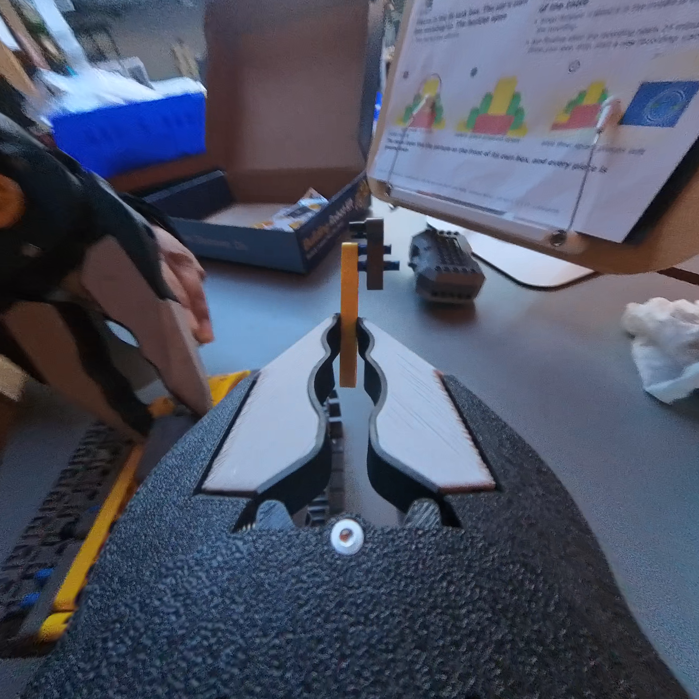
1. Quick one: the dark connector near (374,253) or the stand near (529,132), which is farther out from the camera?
the stand
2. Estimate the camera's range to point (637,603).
13.3 cm
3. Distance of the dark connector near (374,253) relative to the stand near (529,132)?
21.5 cm
